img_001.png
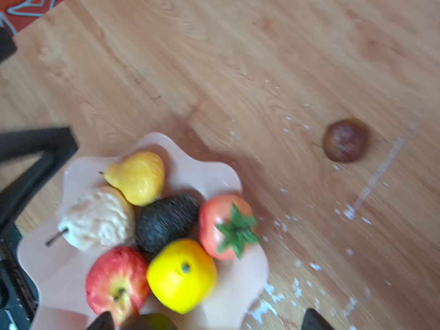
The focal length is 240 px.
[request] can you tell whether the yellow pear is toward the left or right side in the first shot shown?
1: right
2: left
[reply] 2
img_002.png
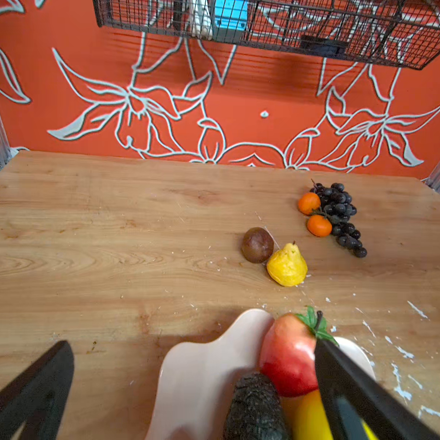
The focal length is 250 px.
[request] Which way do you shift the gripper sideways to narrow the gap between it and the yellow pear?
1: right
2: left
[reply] 1
